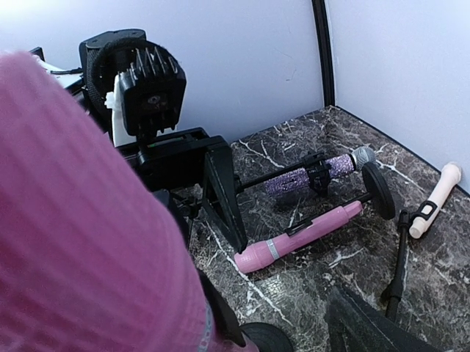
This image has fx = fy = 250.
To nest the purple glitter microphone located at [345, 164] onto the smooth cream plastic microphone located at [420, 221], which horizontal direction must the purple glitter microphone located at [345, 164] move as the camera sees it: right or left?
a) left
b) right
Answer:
b
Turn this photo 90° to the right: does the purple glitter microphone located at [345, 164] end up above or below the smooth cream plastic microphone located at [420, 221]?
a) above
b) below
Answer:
a
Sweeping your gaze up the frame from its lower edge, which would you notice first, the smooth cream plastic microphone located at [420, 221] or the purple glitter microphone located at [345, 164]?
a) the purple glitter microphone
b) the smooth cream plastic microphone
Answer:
b
